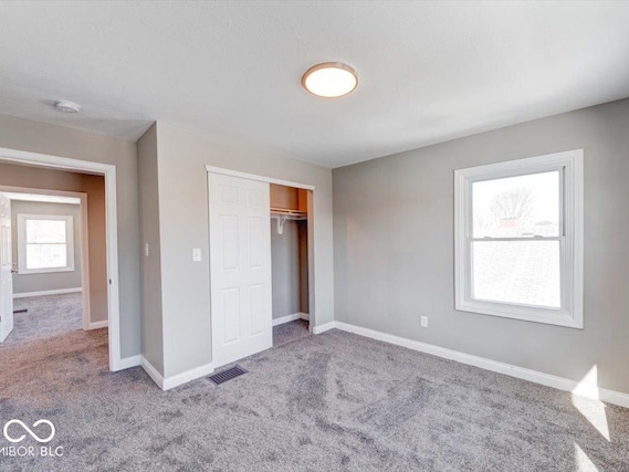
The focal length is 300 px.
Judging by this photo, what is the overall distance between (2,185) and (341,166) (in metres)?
4.27

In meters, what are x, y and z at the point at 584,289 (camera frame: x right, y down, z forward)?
(2.23, 0.44, 2.32)

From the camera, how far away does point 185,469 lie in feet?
5.77

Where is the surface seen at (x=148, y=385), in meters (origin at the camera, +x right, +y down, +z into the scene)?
(-1.50, 1.36, 2.79)

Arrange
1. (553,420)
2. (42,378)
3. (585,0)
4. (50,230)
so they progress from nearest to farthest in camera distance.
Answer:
(585,0)
(553,420)
(42,378)
(50,230)

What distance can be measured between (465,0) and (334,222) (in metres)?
3.19

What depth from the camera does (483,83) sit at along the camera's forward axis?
6.56ft

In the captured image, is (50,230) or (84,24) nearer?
(84,24)

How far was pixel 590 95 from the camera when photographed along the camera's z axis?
2125mm

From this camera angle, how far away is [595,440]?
1809 millimetres

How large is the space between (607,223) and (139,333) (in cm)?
445

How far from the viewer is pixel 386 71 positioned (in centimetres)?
187

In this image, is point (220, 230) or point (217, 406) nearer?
point (217, 406)

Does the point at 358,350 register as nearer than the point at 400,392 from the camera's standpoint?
No

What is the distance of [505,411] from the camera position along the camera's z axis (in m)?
2.15

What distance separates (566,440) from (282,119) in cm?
315

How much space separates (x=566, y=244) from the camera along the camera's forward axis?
2423 mm

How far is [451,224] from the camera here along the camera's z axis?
3116 millimetres

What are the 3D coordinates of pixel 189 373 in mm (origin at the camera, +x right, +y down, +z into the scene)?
(-1164, 1289, 2856)

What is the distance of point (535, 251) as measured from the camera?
2.62 m

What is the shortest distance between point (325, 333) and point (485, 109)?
3.20 m

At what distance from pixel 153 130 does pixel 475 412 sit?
359 centimetres

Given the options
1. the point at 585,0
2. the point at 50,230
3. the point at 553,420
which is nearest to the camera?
the point at 585,0
